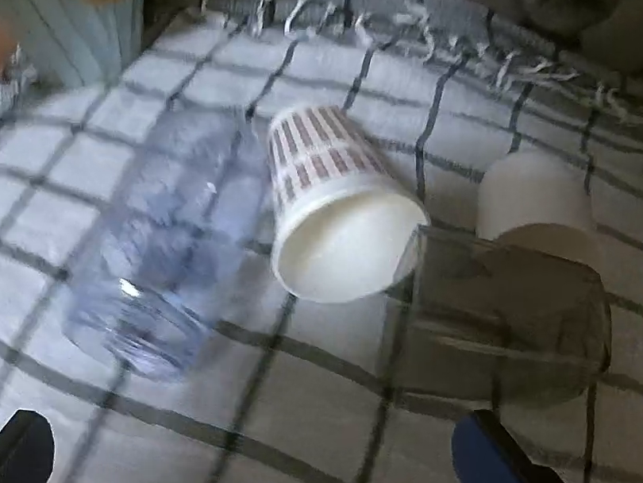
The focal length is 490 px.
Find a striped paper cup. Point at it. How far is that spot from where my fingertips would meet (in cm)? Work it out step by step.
Where the fingertips would meet: pixel (250, 402), depth ≈ 13.1 cm
Striped paper cup: pixel (338, 206), depth ≈ 19.3 cm
Ahead = object depth - fingertip depth = 19.3 - 13.1 = 6.2 cm
Right of the fingertips ≈ 3.5 cm
Down from the fingertips ≈ -6.3 cm
Distance = sqrt(ahead^2 + right^2 + down^2) = sqrt(6.2^2 + 3.5^2 + (-6.3)^2) = 9.5 cm
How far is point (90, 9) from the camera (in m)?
0.293
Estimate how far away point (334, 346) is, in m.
0.227
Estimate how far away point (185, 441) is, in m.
0.205
